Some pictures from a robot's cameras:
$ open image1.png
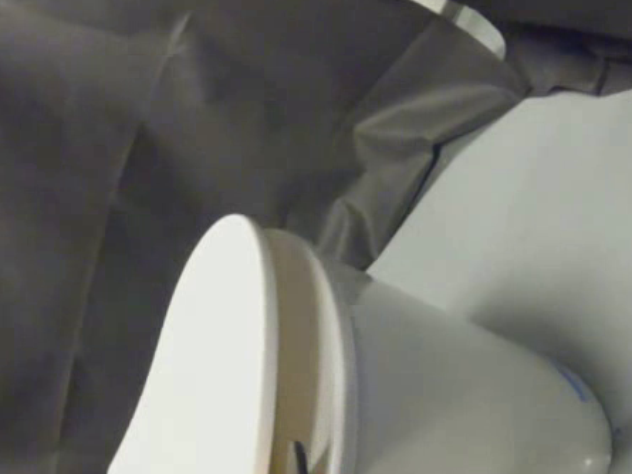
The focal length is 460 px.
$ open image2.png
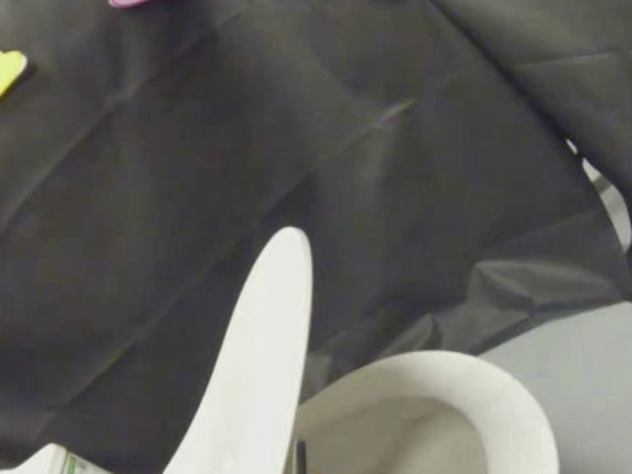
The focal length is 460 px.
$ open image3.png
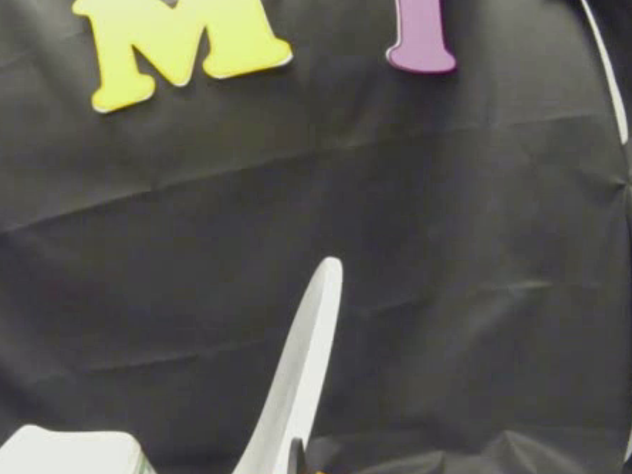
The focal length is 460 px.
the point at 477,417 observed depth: 102.0 cm
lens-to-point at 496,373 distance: 99.4 cm
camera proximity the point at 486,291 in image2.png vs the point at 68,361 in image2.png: the point at 68,361 in image2.png
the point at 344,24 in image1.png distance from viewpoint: 82.6 cm
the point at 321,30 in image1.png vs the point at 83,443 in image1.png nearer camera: the point at 321,30 in image1.png
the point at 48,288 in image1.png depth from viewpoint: 83.7 cm
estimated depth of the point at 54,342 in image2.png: 89.4 cm
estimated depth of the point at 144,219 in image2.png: 87.9 cm
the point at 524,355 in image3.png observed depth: 97.2 cm
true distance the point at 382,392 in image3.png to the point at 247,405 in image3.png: 32.4 cm
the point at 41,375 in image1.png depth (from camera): 87.2 cm
